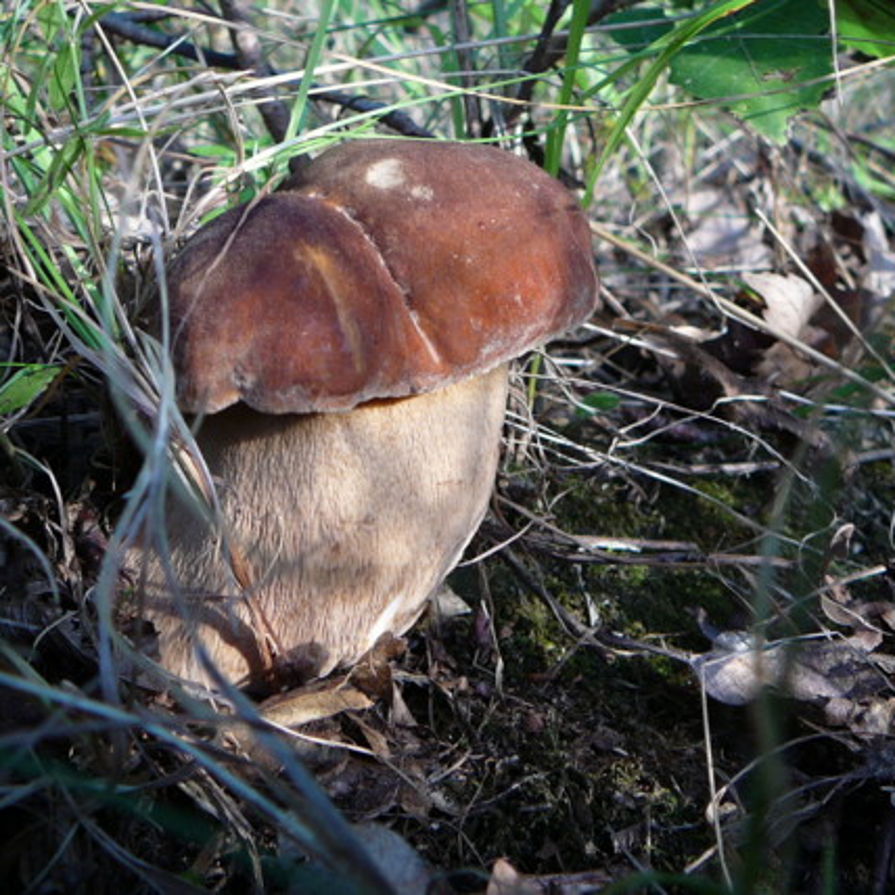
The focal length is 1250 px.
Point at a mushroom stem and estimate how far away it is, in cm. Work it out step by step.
Location: (323, 532)
Endpoints: (159, 649), (507, 389)
Size in pixels = √((507 − 159)² + (649 − 389)²) = 434 px
Real size ≈ 9.5 cm
Distance = focal length × real size / size in pixels = 1250 × 9.5 / 434 = 27.4 cm
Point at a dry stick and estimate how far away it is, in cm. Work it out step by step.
Location: (235, 63)
Endpoints: (101, 21), (431, 134)
Size in pixels = √((431 − 101)² + (134 − 21)²) = 349 px
Real size ≈ 10.2 cm
Distance = focal length × real size / size in pixels = 1250 × 10.2 / 349 = 36.5 cm
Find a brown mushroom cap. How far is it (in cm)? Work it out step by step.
Location: (377, 279)
Endpoints: (172, 329), (586, 224)
Size in pixels = √((586 − 172)² + (329 − 224)²) = 427 px
Real size ≈ 8.6 cm
Distance = focal length × real size / size in pixels = 1250 × 8.6 / 427 = 25.2 cm
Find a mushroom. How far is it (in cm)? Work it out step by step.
Location: (350, 396)
Endpoints: (212, 684), (467, 145)
Size in pixels = √((467 − 212)² + (684 − 145)²) = 596 px
Real size ≈ 12.5 cm
Distance = focal length × real size / size in pixels = 1250 × 12.5 / 596 = 26.2 cm
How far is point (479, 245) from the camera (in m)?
0.252
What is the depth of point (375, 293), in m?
0.248
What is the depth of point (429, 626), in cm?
30.0
